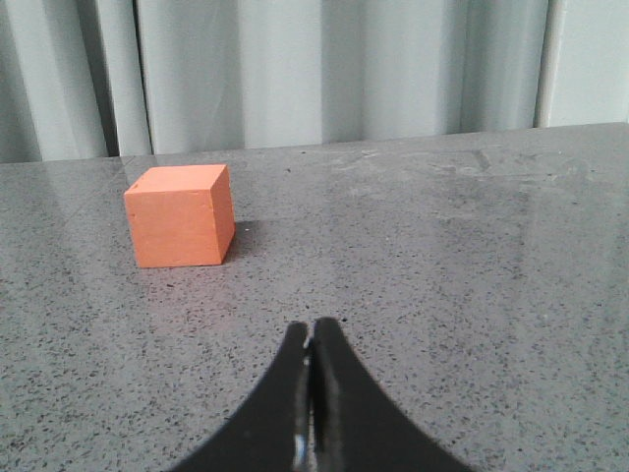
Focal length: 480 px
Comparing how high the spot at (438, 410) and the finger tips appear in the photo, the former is lower.
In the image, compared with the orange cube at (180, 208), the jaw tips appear lower.
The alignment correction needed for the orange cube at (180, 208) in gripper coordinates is 10 centimetres to the left and 4 centimetres down.
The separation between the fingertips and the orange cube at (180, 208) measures 24 centimetres.
